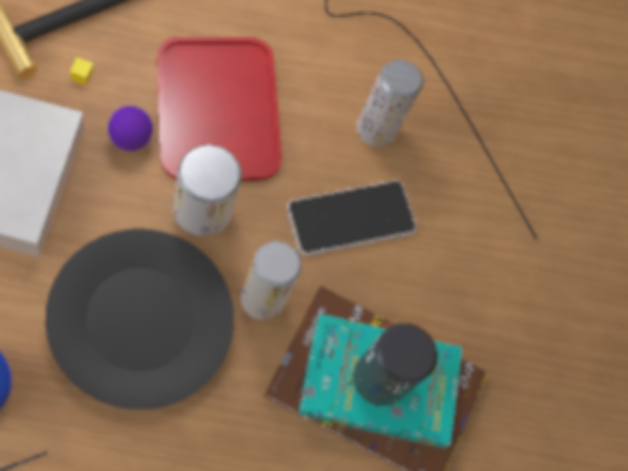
From the camera, how far is the phone at (350, 217)? (in meters)
1.28 m
From the camera's point of view, is the ball at (130, 128) more than 2 m away? True or false?
False
Is the box at (9, 171) less than 2 m out from the lens? True or false?
True
Estimate, in the real 3D scene, the distance from the tray at (219, 102) to the ball at (130, 128). (in meters)
0.14 m
What's the distance to the spot at (257, 135) from the camera position? (in meters)
1.31 m
Farther one, the spot at (281, 284) or the spot at (566, 346)?
The spot at (566, 346)
Depth reading at the spot at (87, 9)? (in meters)
1.31 m
How far away from the viewer does the spot at (367, 418) sit? (in meters)
1.17 m
